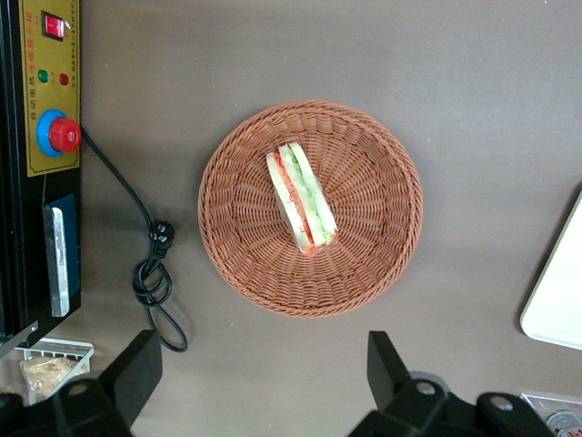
Of the spot at 553,89 and the cream tray at 556,310, nearest the camera position is the spot at 553,89.
Of the round reddish-brown basket at 228,237 and the spot at 354,420, the one with the larger depth is the spot at 354,420.
distance from the red stop button at 63,137 to the spot at 200,338 is roughly 360 mm
